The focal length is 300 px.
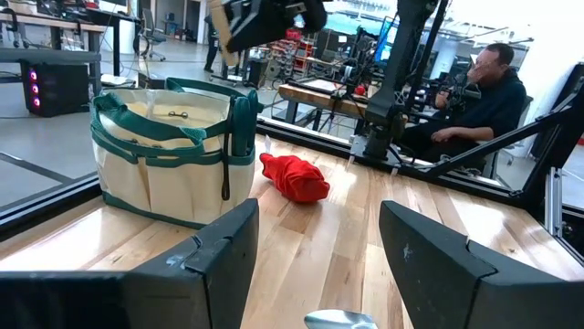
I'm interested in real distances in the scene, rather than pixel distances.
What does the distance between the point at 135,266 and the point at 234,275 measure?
0.284 meters

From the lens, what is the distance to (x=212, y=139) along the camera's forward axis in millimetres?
326

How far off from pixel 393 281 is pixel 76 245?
36.9 cm

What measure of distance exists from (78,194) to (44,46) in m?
3.805

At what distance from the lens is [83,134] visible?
102.70 inches

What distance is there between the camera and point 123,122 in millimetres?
306

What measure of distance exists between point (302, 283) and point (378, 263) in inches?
4.82

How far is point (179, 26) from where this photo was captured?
459.5 cm

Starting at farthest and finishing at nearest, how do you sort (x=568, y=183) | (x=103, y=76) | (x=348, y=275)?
(x=103, y=76) > (x=568, y=183) > (x=348, y=275)

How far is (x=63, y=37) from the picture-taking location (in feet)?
10.126

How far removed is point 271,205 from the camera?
1.589 ft

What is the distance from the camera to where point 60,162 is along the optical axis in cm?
211.6

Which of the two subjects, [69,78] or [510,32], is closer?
[69,78]

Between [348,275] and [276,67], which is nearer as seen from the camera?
[348,275]

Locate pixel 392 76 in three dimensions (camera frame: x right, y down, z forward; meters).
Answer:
(0.225, -0.206, 0.671)

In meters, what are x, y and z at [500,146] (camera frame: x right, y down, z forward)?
(0.498, -0.049, 0.706)

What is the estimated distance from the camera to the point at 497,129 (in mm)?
1699
